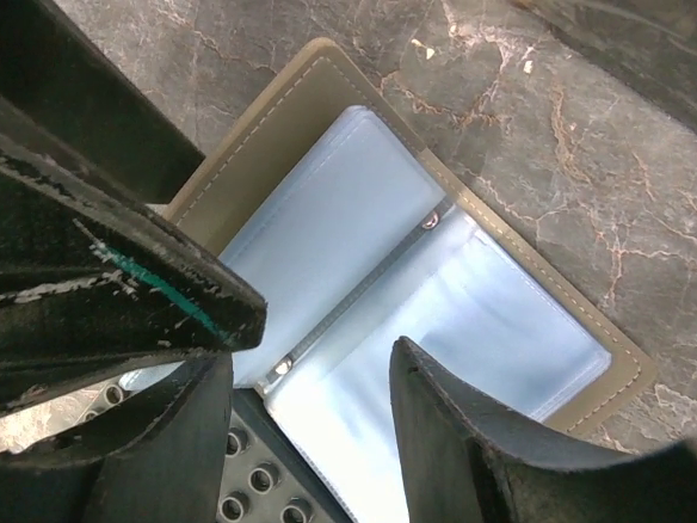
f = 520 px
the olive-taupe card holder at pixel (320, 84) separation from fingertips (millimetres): 71
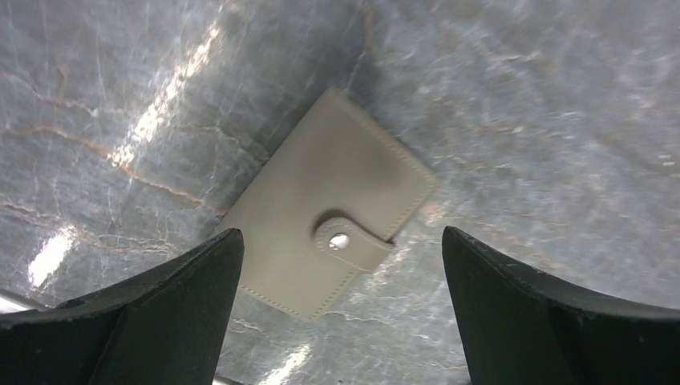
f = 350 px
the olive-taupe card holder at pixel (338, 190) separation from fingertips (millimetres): 32
